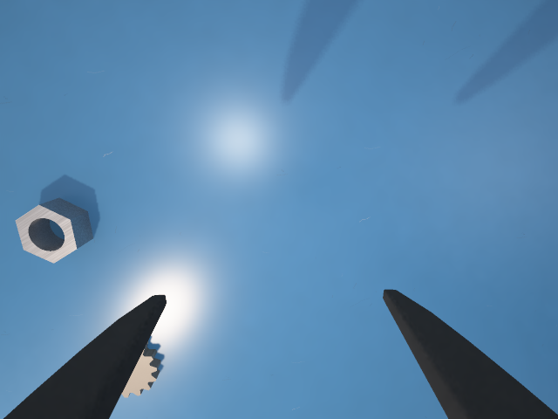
Operator: Shift the hand to face the surface at <500, 344>: how much over and up or down?
Robot: Right: 16.8cm, down: 9.8cm
Operator: Is moving up or moving down in the wrist cam view what aims the gripper at the surface at <135, 74>?
Robot: Up
Operator: Move the end effector until it points at the surface at <93, 29> — how far in each direction, sideways and vertical?
Robot: Left: 9.6cm, up: 10.8cm
Operator: How far left or right should I steer the arm to line up with the nut @ <44, 236>?
Robot: Left: 14.3cm
Operator: how far ahead of the gripper tips is the nut @ <44, 236> along its axis
Robot: 7.7cm
Operator: Sideways distance, fingertips to the surface at <135, 74>?
Robot: Left: 7.7cm
